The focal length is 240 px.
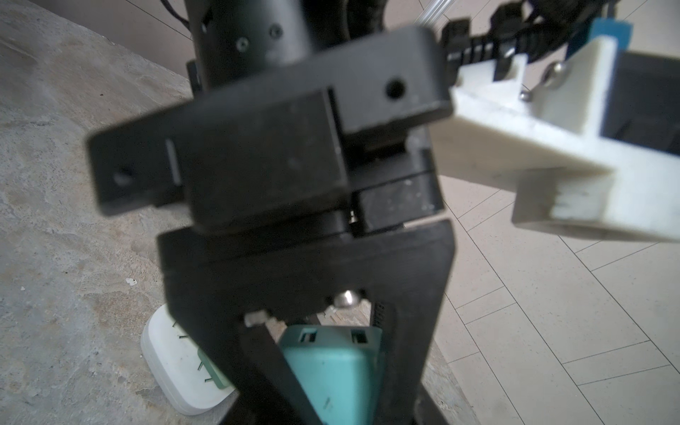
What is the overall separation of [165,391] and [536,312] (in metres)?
0.654

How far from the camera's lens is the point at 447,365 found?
22.37 inches

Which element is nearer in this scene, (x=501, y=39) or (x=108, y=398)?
(x=501, y=39)

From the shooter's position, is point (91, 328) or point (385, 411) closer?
point (385, 411)

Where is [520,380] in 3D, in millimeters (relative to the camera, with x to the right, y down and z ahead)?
(415, 305, 511)

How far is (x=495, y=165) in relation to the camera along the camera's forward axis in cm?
7.9

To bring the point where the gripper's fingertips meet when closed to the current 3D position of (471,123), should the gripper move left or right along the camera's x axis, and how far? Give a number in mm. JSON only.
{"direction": "right", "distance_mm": 38}

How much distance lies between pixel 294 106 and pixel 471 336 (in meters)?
0.690

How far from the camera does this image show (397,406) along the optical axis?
0.062 m

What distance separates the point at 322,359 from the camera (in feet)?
0.236

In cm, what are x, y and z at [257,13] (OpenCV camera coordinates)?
(-1.8, -5.2, 6.2)

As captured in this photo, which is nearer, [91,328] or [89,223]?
[91,328]

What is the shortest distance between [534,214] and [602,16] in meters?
0.056

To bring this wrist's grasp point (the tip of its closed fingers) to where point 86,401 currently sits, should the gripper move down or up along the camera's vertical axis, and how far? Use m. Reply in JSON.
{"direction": "down", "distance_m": 0.069}

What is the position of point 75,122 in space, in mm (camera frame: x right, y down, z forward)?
(-301, -120, 286)

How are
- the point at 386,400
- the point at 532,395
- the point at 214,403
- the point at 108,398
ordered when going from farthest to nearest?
the point at 532,395
the point at 214,403
the point at 108,398
the point at 386,400

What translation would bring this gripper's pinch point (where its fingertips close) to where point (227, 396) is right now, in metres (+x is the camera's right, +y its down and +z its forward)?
(-0.100, 0.107, 0.146)

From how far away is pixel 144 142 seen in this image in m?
0.040

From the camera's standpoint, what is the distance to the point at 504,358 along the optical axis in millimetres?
531

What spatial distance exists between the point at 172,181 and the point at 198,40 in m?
0.057

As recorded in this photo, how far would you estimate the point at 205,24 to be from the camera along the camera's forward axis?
70mm

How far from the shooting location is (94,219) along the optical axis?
244mm

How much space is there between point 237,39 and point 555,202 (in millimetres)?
101

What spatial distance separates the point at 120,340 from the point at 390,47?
11.08 inches

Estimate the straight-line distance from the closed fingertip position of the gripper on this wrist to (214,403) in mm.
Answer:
200

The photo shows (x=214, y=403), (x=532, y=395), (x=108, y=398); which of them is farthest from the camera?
(x=532, y=395)

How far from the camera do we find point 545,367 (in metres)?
0.488
